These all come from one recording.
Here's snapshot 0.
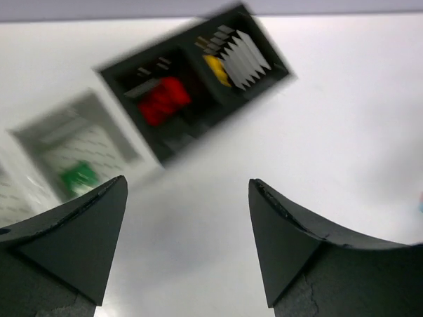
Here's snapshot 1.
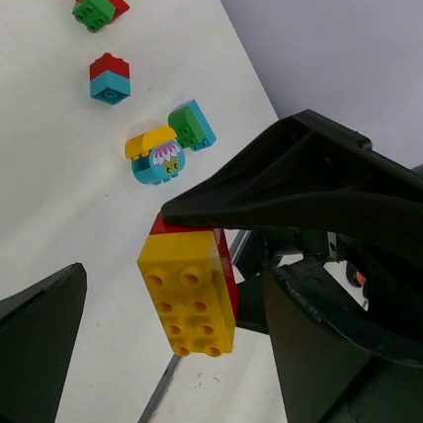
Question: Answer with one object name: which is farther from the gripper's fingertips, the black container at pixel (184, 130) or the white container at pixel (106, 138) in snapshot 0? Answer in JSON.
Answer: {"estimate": "white container"}

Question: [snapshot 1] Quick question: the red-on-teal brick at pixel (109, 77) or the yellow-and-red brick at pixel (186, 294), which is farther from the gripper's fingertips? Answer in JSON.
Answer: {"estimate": "red-on-teal brick"}

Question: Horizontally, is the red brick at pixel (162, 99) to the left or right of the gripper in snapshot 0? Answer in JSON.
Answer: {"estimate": "left"}

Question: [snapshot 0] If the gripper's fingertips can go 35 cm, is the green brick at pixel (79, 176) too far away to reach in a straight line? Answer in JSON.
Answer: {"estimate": false}

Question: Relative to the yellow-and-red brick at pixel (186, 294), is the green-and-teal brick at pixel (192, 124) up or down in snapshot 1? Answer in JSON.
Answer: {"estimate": "up"}

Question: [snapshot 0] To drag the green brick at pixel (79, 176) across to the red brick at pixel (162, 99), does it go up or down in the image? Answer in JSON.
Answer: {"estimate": "up"}

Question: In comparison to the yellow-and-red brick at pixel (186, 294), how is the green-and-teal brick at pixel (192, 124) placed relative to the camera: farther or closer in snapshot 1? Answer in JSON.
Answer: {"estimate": "farther"}

